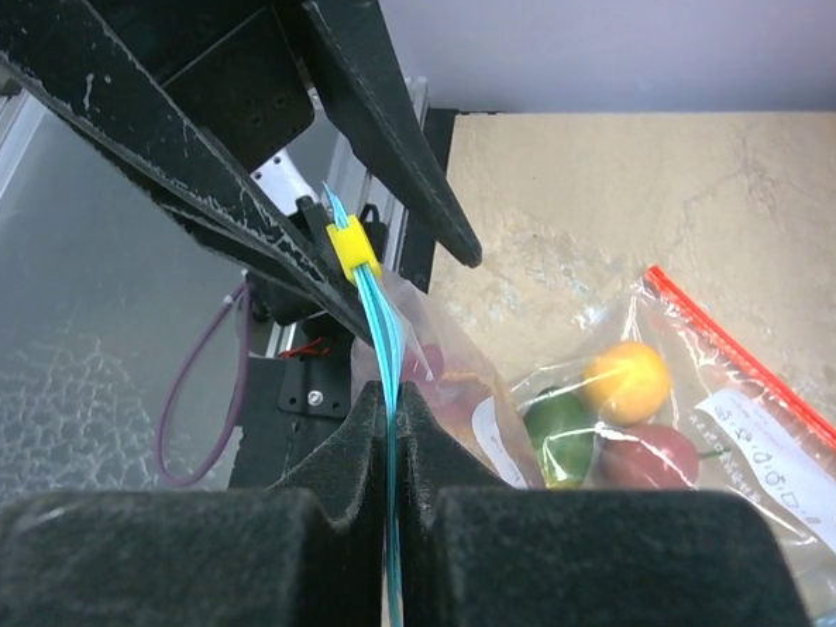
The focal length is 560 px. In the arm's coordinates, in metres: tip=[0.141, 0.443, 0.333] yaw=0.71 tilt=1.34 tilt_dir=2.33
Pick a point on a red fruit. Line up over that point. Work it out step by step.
Red fruit: pixel (642, 457)
Spot straight below the gripper: (391, 390)
Gap right in the picture ≈ 0.127 m
Gap up in the picture ≈ 0.036 m (measured parallel to the ground, though from here the point appears below the landing spot)
Picture right, in the arm's axes = (cos(yaw), sin(yaw)) = (cos(0.71), sin(0.71)) = (0.758, 0.652)
Picture up, in the arm's axes = (-sin(yaw), cos(yaw)) = (-0.652, 0.758)
Move = gap right × picture right + gap up × picture up = 0.127 × (0.758, 0.652) + 0.036 × (-0.652, 0.758) = (0.073, 0.110) m
Target = tip + move = (0.141, 0.443) + (0.073, 0.110) = (0.214, 0.553) m
Length of the move = √(0.073² + 0.110²) = 0.132 m
Lined up before the move (within 0.02 m)? 0.132 ≥ 0.02, so no
